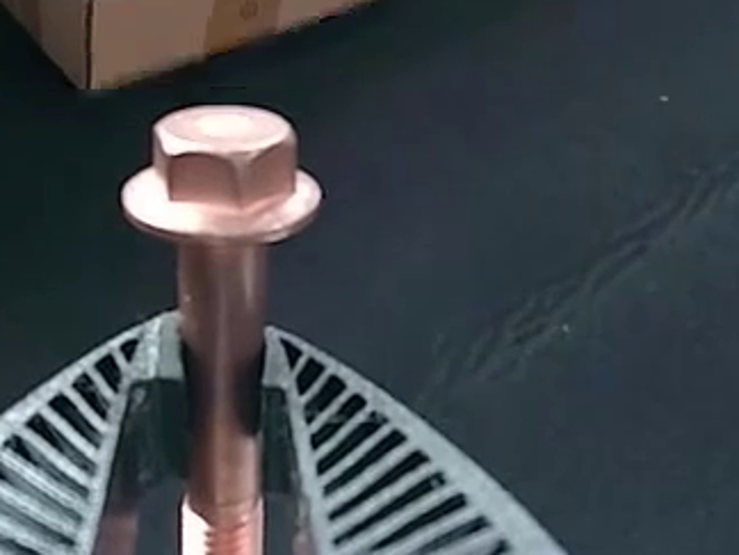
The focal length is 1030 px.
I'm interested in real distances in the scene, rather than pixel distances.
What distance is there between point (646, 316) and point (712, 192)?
3.90 inches

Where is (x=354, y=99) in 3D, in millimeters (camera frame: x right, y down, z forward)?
(-7, -80, 459)

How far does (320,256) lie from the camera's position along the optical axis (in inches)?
15.19

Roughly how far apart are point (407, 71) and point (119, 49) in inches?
5.53

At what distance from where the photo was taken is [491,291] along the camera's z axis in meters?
0.40

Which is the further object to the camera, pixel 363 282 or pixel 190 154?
pixel 363 282

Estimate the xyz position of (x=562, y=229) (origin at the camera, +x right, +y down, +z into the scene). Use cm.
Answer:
(8.0, -2.0, 43.2)

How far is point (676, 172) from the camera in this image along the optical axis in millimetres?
480

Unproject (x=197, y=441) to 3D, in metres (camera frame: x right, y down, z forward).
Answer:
(-0.022, 0.020, 0.129)

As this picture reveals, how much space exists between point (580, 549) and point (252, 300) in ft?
0.77

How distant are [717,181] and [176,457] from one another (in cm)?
40.5

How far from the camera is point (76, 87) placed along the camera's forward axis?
1.369 feet

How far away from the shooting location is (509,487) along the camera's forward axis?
0.34 m

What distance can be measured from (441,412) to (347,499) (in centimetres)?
25.3

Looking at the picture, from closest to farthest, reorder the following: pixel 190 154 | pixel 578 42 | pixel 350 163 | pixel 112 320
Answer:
1. pixel 190 154
2. pixel 112 320
3. pixel 350 163
4. pixel 578 42

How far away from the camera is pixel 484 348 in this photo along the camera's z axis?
0.38 meters

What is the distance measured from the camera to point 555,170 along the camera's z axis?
459mm

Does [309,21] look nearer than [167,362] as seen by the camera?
No

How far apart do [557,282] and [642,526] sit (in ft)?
0.34

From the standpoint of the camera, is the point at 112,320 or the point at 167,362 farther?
the point at 112,320

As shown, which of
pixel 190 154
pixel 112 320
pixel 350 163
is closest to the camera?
pixel 190 154

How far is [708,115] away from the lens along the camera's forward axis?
20.43 inches

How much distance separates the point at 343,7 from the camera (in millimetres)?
498
